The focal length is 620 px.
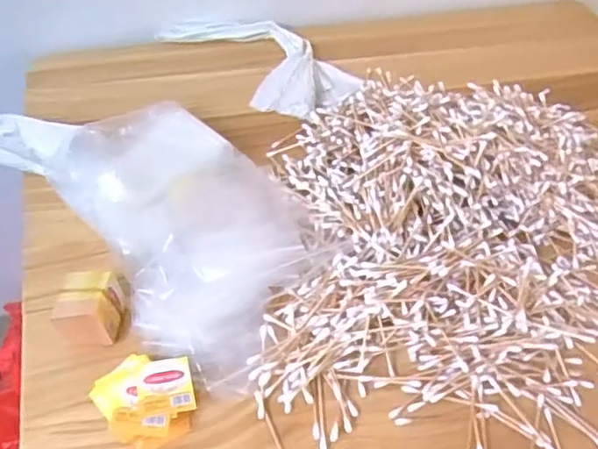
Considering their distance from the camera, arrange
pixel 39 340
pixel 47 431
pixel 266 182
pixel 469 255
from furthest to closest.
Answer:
pixel 266 182, pixel 469 255, pixel 39 340, pixel 47 431

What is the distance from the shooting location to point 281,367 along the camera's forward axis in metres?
0.479

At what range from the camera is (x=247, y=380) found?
47.3cm

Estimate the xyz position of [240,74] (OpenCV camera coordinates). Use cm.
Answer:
(-7.2, -18.5, 77.3)

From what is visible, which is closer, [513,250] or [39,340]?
[39,340]

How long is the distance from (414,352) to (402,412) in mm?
51

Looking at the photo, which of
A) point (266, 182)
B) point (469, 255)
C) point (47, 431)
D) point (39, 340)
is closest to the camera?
point (47, 431)

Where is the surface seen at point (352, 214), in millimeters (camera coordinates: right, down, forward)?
(49, -9, 573)

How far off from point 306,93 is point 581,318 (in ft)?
1.214

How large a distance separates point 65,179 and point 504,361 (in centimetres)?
41.5

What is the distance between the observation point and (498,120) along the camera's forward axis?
0.589 meters

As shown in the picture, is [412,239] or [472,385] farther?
[412,239]

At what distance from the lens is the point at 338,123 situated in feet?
2.106

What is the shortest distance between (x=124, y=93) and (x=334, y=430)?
0.497 meters

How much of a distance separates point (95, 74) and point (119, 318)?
1.303 ft

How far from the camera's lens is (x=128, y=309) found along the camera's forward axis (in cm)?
51.8

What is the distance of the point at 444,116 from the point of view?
596mm

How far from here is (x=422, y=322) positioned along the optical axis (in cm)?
49.5

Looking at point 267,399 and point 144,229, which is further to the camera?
point 144,229

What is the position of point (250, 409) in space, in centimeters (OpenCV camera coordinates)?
(-3.6, 13.8, 46.5)

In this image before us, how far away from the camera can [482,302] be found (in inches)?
20.58

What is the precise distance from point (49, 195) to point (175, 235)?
0.140 meters

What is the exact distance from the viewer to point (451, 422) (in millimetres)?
464
